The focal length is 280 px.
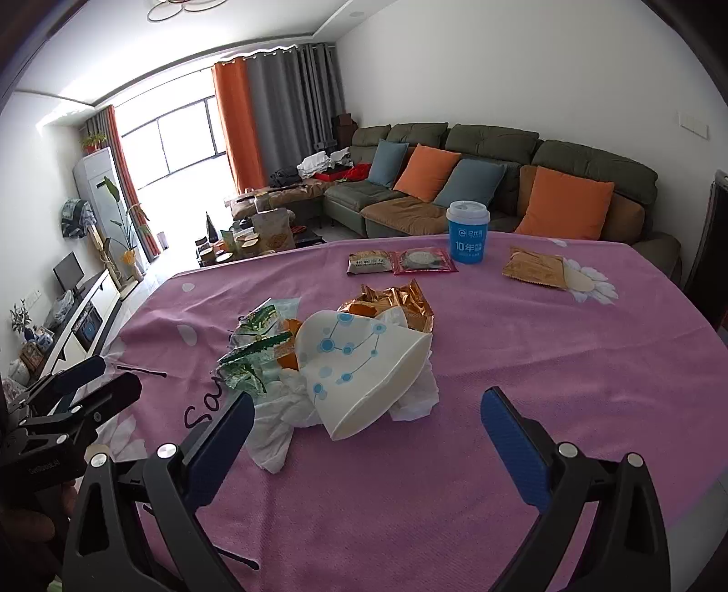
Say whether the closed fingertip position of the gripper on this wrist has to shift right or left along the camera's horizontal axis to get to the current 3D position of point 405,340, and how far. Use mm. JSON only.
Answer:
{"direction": "right", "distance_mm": 24}

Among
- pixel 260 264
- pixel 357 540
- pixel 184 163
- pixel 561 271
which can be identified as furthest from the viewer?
pixel 184 163

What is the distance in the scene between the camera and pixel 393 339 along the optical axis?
0.185 meters

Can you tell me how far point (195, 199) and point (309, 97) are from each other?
253.7 cm

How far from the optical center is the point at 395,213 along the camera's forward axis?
1.508m

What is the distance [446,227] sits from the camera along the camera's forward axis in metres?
1.249

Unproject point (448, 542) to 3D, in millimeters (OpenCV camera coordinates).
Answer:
(49, 135, 121)

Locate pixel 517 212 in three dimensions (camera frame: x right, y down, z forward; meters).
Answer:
(0.834, -0.566, 1.305)

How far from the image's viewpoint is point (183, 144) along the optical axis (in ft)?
11.108

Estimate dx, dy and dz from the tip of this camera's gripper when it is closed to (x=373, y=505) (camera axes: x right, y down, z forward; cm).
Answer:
(0.3, 8.3, 1.8)

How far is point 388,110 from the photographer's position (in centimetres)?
236.9

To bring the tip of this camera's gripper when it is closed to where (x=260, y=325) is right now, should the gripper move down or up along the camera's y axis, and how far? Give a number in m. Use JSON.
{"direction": "up", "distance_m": 0.028}

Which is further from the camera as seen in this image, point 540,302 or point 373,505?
point 540,302

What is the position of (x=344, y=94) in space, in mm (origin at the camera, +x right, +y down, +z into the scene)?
(-308, -3071, 2982)

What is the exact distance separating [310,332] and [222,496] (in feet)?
0.468

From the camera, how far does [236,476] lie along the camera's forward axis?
16.6cm

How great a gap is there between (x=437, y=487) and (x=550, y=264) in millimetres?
323

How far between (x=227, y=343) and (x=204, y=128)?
529.1 cm

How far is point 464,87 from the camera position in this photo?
145.5 cm

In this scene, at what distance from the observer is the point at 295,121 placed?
9.769 ft

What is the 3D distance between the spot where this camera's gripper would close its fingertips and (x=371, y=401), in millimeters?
37

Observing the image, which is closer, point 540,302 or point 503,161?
point 540,302

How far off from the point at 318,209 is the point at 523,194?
5.864 feet

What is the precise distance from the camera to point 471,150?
58.67 inches

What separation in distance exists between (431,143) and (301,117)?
2.245 metres

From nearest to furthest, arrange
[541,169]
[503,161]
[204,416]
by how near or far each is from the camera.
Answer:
[204,416], [541,169], [503,161]
